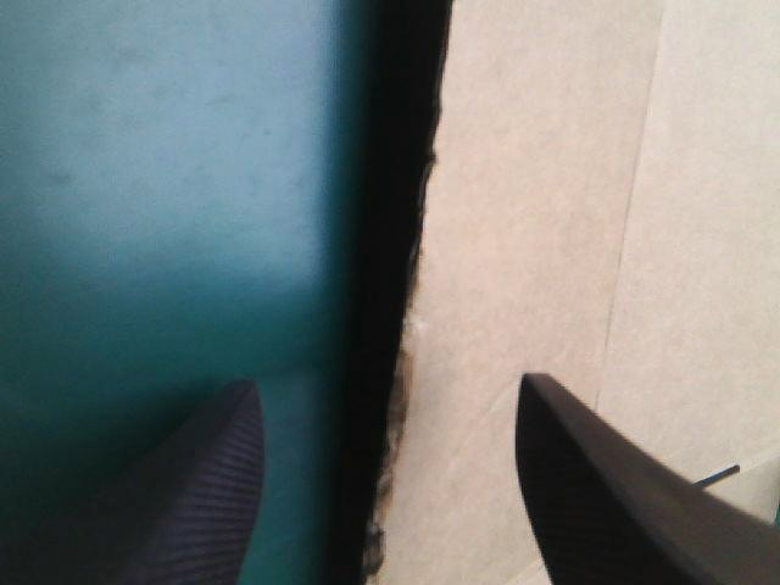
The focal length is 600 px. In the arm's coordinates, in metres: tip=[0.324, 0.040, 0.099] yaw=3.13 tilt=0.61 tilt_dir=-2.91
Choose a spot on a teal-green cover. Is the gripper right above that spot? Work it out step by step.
Teal-green cover: pixel (179, 134)
Spot straight below the gripper: (341, 386)
Gap right in the picture ≈ -0.031 m
Gap up in the picture ≈ 0.057 m
Picture right, in the arm's axes = (cos(yaw), sin(yaw)) = (cos(3.13), sin(3.13)) = (-1.000, 0.012)
Picture up, in the arm's axes = (-sin(yaw), cos(yaw)) = (-0.012, -1.000)
Move = gap right × picture right + gap up × picture up = -0.031 × (-1.000, 0.012) + 0.057 × (-0.012, -1.000) = (0.030, -0.057) m
New position = tip + move = (0.324, 0.040) + (0.030, -0.057) = (0.354, -0.017) m
Distance to move = √(0.030² + (-0.057)²) = 0.064 m
Lined up (within 0.02 m)? 0.064 ≥ 0.02, so no
